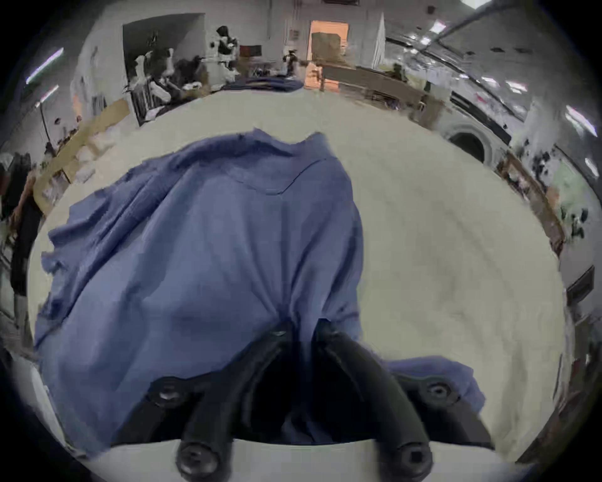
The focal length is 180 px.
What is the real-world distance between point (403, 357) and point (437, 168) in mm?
433

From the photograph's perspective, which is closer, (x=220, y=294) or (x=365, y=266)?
(x=220, y=294)

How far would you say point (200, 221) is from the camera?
142 millimetres

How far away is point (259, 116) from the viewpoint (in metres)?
0.360

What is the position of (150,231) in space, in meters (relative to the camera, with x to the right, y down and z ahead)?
(-0.133, -0.009, 0.122)

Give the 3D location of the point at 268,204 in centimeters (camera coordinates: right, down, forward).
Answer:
(-2.9, -3.3, 15.5)

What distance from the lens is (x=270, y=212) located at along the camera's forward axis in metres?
0.151

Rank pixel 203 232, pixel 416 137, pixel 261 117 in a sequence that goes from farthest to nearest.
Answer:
pixel 416 137 > pixel 261 117 > pixel 203 232

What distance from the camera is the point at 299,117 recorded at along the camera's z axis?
0.370 meters

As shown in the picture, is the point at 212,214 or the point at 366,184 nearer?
the point at 212,214

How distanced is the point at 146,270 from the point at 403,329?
0.743 feet

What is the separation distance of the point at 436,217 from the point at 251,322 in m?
0.277

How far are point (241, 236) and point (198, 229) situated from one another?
0.138 ft

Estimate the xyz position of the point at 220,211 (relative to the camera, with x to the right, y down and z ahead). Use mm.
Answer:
(-73, -27, 148)

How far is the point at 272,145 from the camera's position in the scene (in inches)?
7.38

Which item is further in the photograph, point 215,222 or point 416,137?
point 416,137

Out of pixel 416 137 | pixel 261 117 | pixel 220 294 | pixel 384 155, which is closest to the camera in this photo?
pixel 220 294

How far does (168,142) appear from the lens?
0.277m

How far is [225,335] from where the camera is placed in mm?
102

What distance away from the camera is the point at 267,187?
164 millimetres

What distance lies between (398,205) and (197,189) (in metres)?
0.245

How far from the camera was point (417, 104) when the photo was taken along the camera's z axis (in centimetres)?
82.3

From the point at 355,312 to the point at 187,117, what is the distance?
2.003ft
